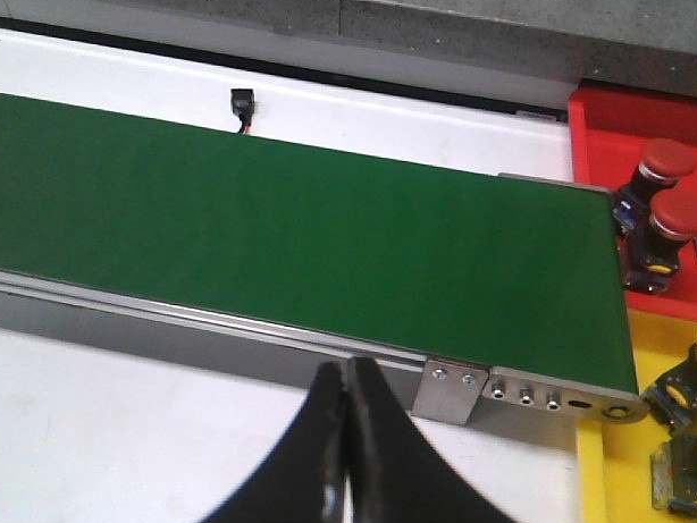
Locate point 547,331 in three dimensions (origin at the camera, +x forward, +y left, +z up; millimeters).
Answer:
(309, -109, -38)

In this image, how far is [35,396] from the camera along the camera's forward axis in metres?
0.346

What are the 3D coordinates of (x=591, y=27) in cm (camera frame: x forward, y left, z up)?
(46.7, -20.2, 19.4)

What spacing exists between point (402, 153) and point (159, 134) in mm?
211

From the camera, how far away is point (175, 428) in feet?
1.107

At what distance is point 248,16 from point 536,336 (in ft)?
1.286

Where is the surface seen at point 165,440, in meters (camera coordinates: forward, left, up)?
(0.332, 0.108, -0.105)

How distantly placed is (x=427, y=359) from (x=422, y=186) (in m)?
0.128

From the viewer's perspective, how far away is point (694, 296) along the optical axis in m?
0.414

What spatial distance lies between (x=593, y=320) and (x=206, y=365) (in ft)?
0.766

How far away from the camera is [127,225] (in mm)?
343

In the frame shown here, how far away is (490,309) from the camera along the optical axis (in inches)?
12.47

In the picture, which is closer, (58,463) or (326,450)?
(326,450)

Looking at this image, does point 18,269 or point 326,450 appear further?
point 18,269

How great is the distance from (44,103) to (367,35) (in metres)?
0.272

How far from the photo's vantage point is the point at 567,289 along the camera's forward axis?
32.8 centimetres

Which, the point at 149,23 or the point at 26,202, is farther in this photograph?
the point at 149,23

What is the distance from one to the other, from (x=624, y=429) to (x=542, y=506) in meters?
0.076

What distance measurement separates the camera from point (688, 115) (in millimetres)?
500

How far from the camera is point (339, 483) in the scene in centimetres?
7.8

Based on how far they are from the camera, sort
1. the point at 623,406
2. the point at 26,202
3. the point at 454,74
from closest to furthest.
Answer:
the point at 623,406
the point at 26,202
the point at 454,74

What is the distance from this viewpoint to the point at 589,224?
14.23 inches

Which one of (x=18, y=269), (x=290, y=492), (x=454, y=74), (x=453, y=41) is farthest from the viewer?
(x=454, y=74)
